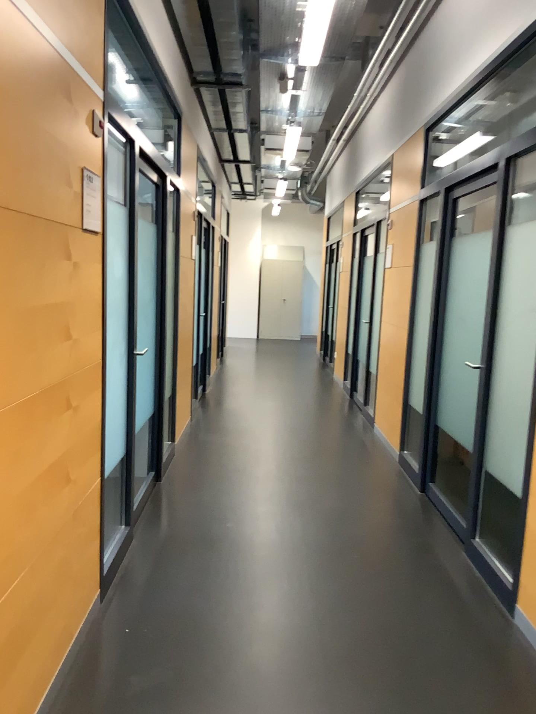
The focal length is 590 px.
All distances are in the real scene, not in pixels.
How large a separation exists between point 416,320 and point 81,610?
310 centimetres

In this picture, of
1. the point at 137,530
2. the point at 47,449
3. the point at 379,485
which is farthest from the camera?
the point at 379,485

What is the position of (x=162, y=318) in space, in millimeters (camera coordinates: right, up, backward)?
(-722, 249, -3990)

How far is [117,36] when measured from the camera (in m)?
2.49

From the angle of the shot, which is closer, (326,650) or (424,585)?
(326,650)

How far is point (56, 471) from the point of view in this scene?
193cm

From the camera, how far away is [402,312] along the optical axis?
4.74m

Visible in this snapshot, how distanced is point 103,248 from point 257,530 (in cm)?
181

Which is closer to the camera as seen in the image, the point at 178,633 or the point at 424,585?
the point at 178,633

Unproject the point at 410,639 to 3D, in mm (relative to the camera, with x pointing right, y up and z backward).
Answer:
(570, -1147, -2393)

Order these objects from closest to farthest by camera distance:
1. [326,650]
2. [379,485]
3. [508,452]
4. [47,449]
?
[47,449] → [326,650] → [508,452] → [379,485]

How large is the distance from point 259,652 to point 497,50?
3.05 m

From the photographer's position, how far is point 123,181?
109 inches

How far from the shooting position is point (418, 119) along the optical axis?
4488mm

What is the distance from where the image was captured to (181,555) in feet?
9.91

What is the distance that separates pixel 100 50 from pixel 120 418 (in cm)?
160

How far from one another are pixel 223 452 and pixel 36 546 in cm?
300

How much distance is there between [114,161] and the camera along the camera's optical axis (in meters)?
2.52

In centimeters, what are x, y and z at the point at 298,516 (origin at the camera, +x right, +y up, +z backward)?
(18, -97, -358)

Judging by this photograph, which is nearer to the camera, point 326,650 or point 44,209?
point 44,209

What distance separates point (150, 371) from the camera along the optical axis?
3863 mm

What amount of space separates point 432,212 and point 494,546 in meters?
2.21

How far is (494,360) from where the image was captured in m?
2.96
